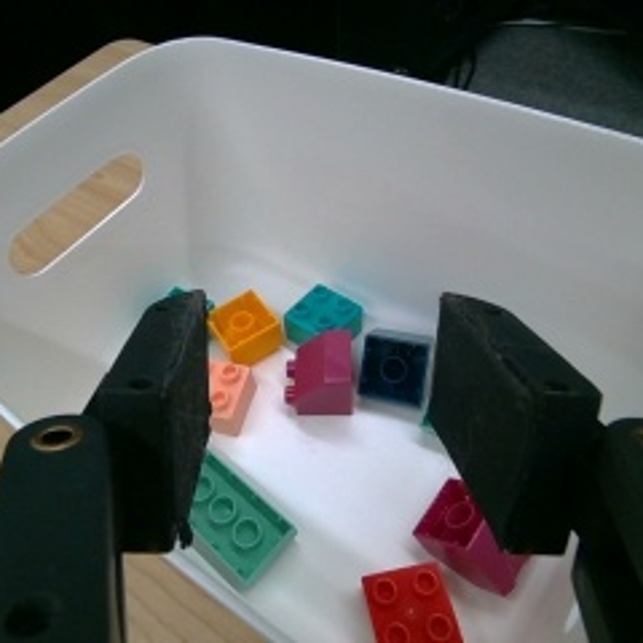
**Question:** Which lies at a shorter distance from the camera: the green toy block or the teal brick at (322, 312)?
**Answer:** The green toy block is closest.

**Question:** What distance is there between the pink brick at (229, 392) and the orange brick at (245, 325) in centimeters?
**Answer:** Roughly 4.7cm in a straight line.

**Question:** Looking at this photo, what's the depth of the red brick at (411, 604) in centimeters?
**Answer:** 22.1cm from the camera.

